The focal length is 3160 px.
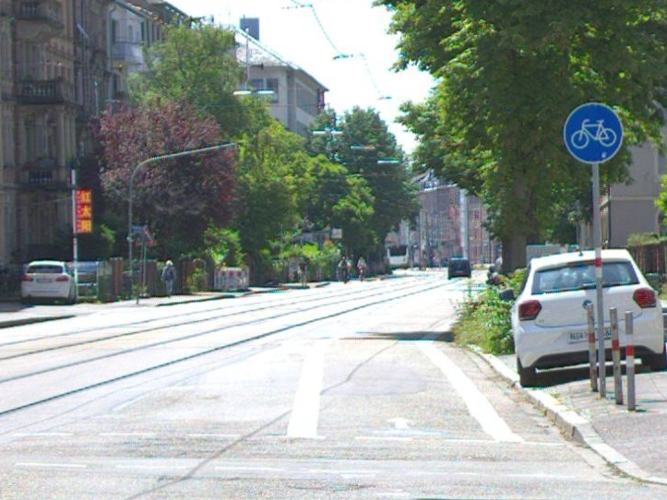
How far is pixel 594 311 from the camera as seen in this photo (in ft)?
116

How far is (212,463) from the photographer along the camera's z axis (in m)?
23.0

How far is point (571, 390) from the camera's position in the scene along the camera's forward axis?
34.3 metres

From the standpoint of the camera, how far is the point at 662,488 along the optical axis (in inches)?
829

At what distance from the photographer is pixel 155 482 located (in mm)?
21026

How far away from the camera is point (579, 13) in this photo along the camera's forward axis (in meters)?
51.0

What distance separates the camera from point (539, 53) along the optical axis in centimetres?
5272

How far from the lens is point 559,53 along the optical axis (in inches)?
2073

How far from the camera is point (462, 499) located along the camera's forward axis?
65.3ft
